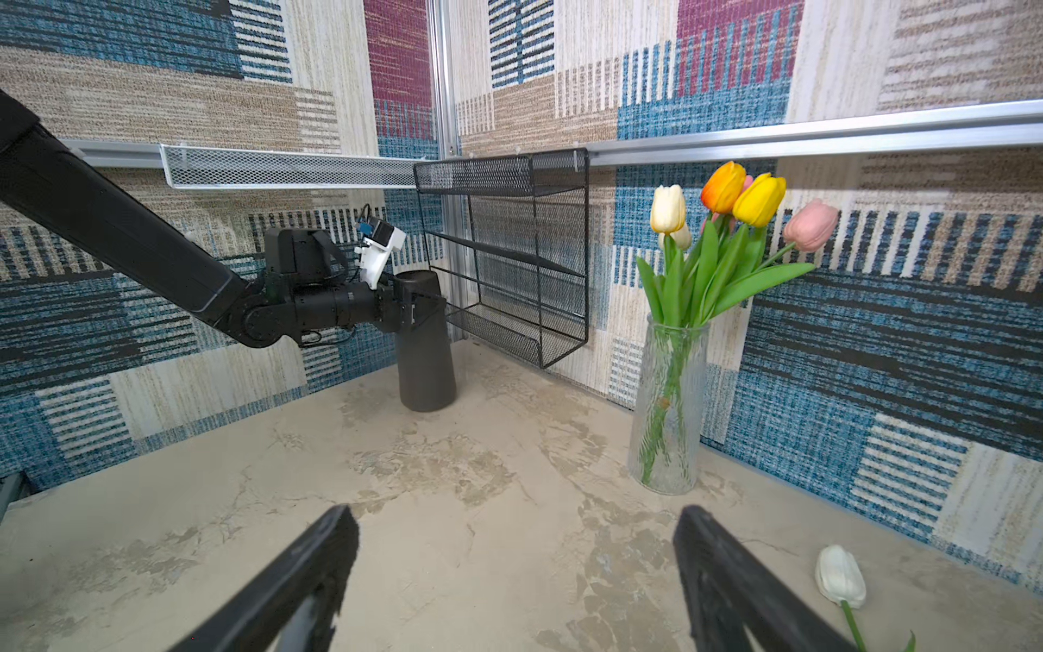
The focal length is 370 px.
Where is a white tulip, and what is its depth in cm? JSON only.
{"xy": [838, 576], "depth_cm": 32.2}
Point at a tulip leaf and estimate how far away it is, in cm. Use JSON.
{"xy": [777, 275], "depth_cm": 35.1}
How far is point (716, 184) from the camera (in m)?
0.361
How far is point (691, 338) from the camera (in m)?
0.397
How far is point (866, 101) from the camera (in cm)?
36.4
